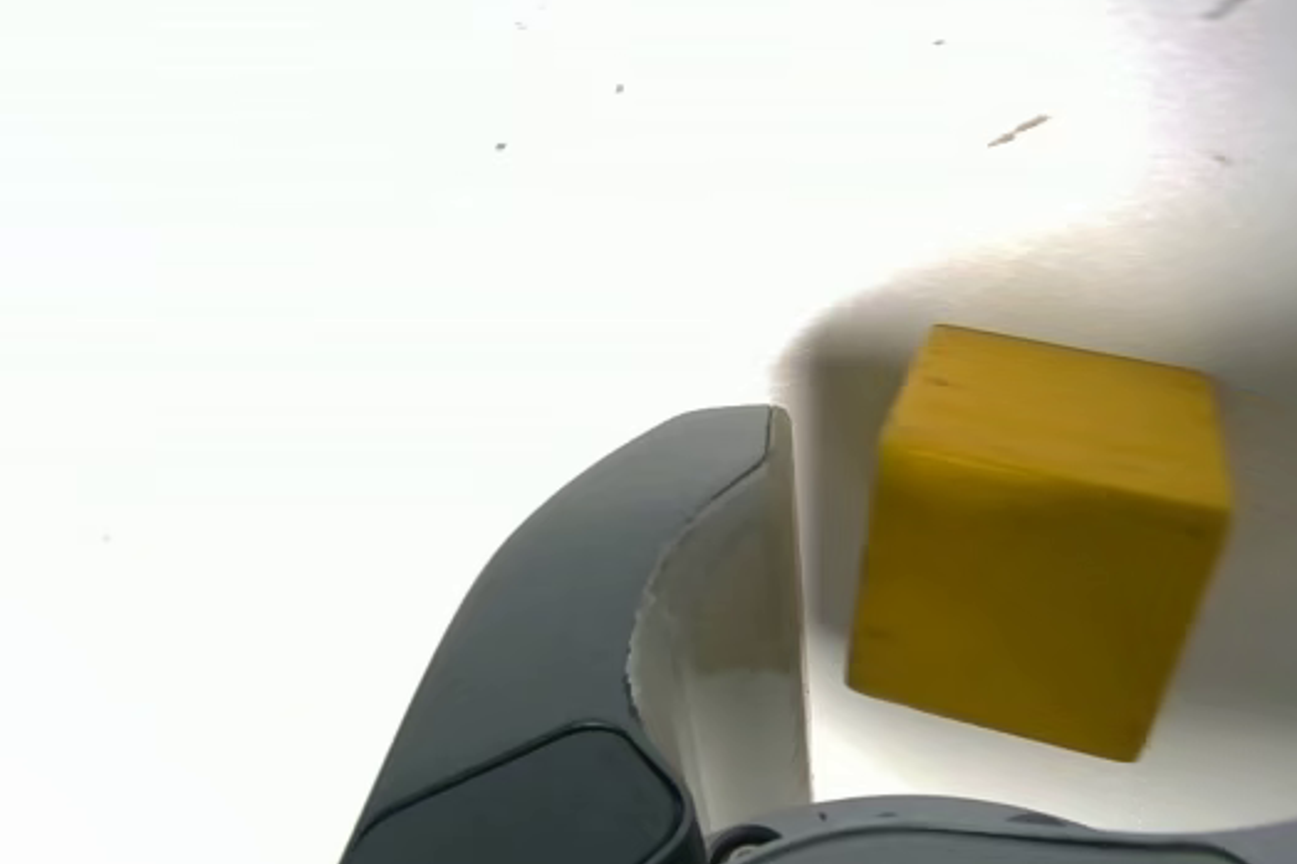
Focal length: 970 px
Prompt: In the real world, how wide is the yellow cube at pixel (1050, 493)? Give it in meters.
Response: 0.039 m

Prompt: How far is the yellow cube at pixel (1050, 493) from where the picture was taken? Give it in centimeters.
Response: 10.9 cm

